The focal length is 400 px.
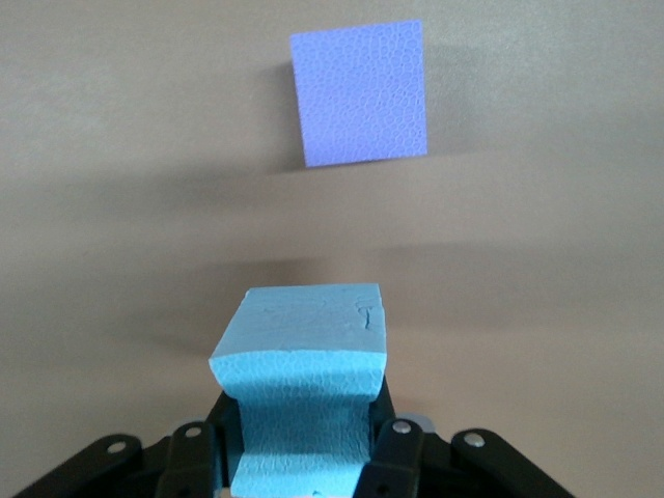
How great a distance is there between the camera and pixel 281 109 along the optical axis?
236 mm

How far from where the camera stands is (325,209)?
25.4 centimetres

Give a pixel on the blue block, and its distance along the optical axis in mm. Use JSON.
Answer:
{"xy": [303, 389], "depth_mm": 136}

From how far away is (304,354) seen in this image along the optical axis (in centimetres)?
13.3

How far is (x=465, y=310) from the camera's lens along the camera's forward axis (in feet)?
0.893

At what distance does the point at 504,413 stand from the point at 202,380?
0.225m

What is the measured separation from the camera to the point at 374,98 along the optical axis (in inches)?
6.98

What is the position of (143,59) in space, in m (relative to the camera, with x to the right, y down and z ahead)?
(-0.110, -0.110, 0.230)

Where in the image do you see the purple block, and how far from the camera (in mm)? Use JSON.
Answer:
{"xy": [360, 93], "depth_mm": 177}

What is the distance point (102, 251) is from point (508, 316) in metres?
0.278

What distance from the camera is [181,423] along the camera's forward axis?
0.306m

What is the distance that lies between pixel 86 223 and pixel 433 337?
24.5cm

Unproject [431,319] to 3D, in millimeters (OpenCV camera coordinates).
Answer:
(66, 47, 275)

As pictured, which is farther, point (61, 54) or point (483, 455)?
point (61, 54)

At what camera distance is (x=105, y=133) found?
0.243 metres

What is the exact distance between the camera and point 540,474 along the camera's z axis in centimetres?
9.5

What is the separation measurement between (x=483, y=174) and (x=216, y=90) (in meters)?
0.168

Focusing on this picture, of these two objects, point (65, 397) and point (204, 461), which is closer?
point (204, 461)

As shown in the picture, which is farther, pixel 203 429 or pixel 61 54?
pixel 61 54
